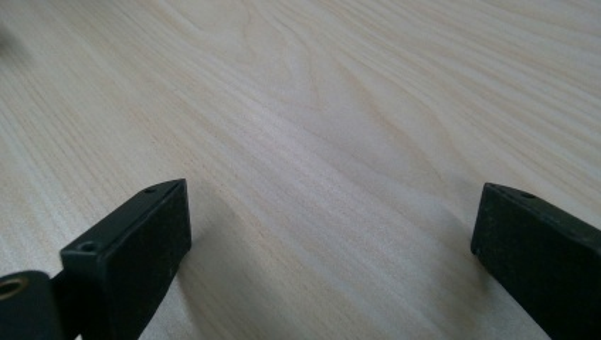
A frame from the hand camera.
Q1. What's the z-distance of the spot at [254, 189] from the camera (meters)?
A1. about 0.107 m

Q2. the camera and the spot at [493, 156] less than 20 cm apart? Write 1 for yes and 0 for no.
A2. 1

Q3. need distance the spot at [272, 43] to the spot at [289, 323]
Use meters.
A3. about 0.115 m

